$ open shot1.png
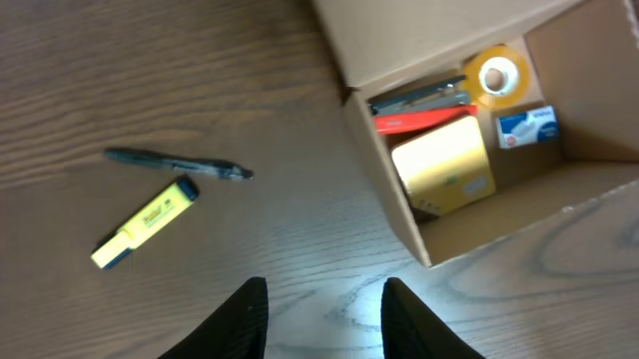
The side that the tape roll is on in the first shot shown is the right.
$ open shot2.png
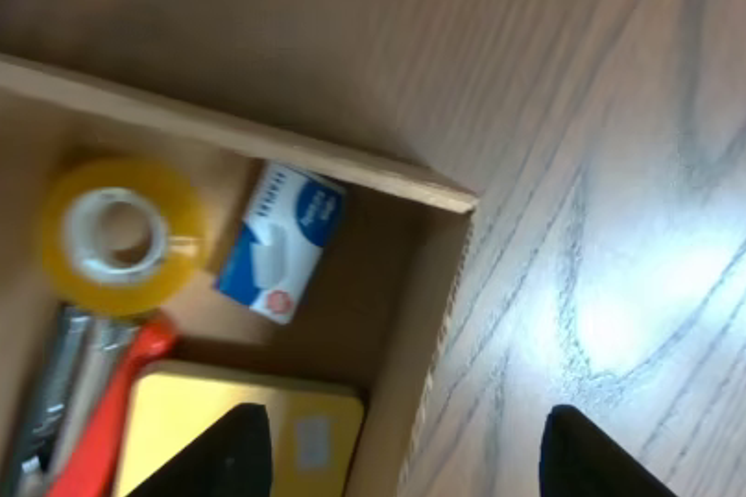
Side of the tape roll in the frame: left.
